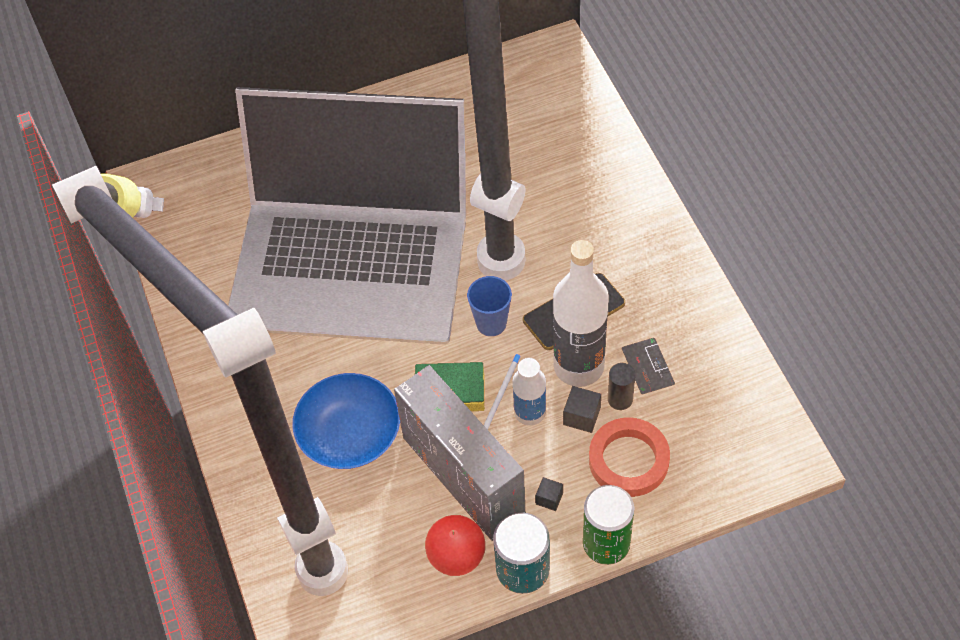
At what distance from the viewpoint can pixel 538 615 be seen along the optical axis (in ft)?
9.179

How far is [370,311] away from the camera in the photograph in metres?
2.220

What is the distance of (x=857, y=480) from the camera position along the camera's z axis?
291.8 centimetres

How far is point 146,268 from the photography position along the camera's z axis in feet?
5.379

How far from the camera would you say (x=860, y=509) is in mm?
2885

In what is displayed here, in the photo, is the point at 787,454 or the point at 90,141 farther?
the point at 90,141

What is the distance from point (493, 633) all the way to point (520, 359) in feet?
2.665

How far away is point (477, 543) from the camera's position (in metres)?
1.955

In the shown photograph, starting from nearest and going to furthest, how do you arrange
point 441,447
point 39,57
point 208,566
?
point 441,447, point 208,566, point 39,57

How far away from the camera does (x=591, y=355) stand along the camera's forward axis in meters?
2.077

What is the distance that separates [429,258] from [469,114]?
0.305m

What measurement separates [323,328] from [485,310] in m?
0.247

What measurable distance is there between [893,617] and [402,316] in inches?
47.35

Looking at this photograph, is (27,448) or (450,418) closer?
(450,418)

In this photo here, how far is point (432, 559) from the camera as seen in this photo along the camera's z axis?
1959 mm

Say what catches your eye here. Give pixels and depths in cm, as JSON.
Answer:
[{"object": "can", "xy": [607, 524], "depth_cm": 189.8}, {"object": "pen", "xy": [501, 391], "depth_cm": 214.0}]

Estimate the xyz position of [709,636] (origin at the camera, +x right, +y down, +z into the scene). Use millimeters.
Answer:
(435, 600, 2761)

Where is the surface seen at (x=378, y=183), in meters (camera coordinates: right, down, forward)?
(-0.159, -0.214, 2.282)
